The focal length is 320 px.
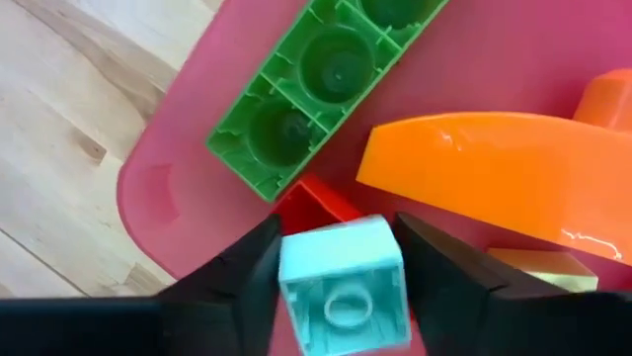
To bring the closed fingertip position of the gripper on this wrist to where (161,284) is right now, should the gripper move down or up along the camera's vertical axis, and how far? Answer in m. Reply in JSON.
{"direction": "down", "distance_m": 0.040}

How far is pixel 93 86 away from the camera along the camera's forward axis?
156mm

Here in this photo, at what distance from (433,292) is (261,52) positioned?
11.4 centimetres

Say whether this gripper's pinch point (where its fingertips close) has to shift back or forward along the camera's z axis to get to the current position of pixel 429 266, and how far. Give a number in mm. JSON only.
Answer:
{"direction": "back", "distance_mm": 30}

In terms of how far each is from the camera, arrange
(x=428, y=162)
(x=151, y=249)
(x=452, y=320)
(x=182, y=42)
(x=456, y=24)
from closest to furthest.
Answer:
(x=452, y=320)
(x=428, y=162)
(x=456, y=24)
(x=182, y=42)
(x=151, y=249)

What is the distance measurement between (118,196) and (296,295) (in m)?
0.129

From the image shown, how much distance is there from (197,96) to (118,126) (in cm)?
4.7

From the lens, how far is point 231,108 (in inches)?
4.29

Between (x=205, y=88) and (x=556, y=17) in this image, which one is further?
(x=205, y=88)

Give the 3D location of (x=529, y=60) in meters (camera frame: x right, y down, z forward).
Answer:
(0.082, -0.044, 0.121)

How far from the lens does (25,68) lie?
0.525ft

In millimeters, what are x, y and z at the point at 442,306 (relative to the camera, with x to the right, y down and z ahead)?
(30, 30, 73)

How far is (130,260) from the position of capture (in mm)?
174

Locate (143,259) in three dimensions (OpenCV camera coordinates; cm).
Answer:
(-9.3, 4.5, 17.3)

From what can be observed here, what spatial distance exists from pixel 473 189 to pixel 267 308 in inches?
2.84

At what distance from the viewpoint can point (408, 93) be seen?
0.131 metres

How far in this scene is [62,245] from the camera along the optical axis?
0.181m

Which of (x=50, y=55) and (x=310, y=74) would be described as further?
(x=50, y=55)

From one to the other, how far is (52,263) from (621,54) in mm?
289

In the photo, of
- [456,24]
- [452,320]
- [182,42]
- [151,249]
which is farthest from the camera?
[151,249]

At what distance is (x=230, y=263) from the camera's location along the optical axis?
70 mm

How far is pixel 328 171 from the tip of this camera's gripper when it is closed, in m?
0.041

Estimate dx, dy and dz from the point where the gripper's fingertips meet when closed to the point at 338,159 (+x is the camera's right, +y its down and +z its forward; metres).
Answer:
(0.000, -0.026, 0.033)

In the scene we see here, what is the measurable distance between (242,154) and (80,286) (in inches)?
5.80

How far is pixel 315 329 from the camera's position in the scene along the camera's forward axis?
89 millimetres

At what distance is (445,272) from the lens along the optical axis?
72 millimetres

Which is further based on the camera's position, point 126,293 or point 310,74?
point 126,293
